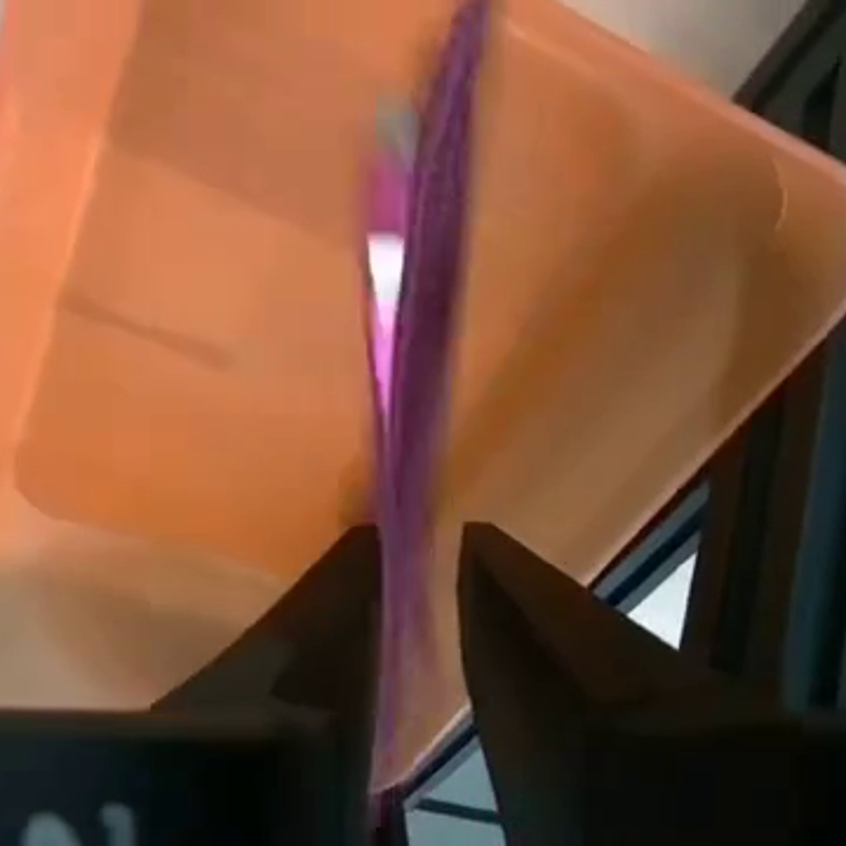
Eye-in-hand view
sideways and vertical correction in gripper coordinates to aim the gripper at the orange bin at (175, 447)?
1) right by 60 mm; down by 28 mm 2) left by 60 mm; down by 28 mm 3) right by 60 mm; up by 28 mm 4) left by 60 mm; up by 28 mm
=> 2)
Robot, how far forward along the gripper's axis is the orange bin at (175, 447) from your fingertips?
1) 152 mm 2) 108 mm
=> 2)
